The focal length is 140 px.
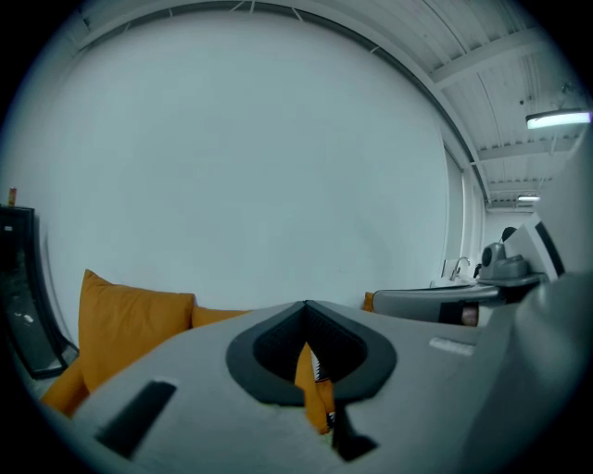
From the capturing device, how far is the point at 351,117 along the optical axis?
0.529 meters

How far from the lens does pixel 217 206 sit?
402mm

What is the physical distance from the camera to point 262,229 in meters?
0.451

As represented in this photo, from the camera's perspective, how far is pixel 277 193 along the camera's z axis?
459mm

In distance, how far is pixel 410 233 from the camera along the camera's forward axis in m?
0.691

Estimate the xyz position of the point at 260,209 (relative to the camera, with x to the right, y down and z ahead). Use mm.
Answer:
(-130, -83, 445)

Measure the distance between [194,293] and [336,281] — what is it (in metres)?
0.537

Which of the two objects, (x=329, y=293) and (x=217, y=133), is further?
(x=329, y=293)

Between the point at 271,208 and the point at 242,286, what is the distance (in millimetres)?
282

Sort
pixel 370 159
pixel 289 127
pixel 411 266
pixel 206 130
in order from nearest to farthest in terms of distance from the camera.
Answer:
pixel 206 130 → pixel 289 127 → pixel 370 159 → pixel 411 266

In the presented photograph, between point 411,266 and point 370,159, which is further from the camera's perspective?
point 411,266

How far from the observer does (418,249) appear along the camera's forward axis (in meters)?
0.730

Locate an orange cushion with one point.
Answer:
[130, 323]

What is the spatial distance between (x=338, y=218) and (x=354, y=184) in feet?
0.555

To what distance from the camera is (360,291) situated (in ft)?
1.951

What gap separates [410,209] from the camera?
0.679 metres

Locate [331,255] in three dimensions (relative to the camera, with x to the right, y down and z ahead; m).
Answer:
(0.120, 0.080, 0.535)

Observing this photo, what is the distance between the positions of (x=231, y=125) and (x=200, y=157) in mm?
158
